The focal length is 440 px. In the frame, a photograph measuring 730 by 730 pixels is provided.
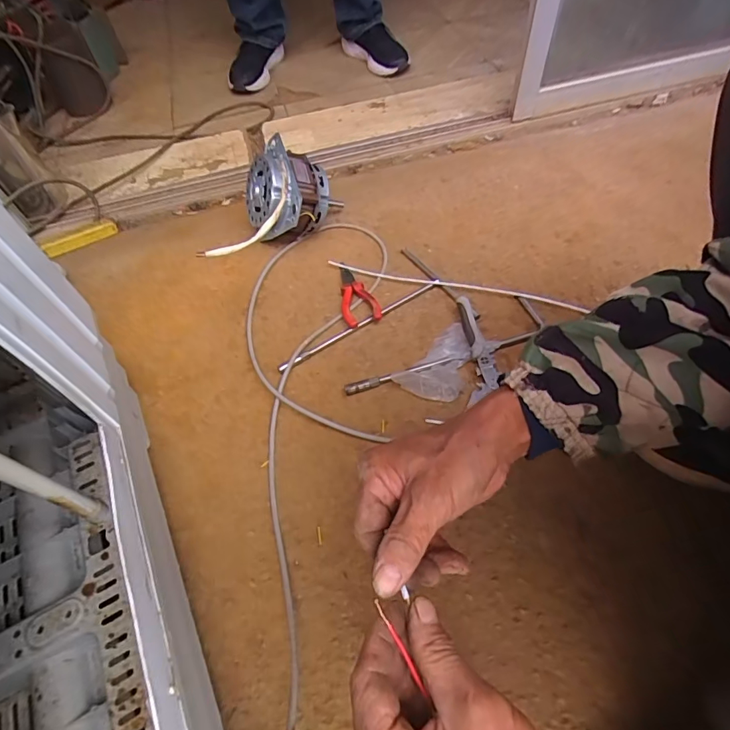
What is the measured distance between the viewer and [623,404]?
27.6cm

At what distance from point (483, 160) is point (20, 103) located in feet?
4.152

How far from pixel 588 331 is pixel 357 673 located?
239 millimetres

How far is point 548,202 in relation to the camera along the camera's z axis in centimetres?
77.4

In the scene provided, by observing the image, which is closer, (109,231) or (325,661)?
(325,661)

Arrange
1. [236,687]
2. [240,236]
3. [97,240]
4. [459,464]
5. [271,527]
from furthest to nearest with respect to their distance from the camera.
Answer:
[97,240]
[240,236]
[271,527]
[236,687]
[459,464]

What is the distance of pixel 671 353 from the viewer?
272 millimetres

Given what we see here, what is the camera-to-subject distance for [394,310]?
2.205ft

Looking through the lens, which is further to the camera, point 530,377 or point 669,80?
point 669,80

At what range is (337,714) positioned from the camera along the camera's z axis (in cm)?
42.6

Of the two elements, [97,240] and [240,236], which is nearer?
[240,236]

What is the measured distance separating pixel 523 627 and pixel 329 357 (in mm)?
386

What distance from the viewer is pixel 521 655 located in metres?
0.439

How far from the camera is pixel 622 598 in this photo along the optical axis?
0.458m

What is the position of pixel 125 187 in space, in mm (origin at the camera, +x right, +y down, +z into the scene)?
(-558, -415, 1015)

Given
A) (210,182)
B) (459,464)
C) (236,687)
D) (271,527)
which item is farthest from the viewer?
(210,182)

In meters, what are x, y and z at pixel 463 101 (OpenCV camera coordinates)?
(0.241, -0.650, 1.068)

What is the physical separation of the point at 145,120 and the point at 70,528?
1.128 m

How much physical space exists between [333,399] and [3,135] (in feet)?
2.877

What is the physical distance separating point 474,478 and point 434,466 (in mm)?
25

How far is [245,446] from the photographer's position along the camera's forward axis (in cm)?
57.3

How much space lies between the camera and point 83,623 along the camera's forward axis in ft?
1.282

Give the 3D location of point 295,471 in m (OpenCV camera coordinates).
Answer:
(-0.086, 0.130, 0.552)
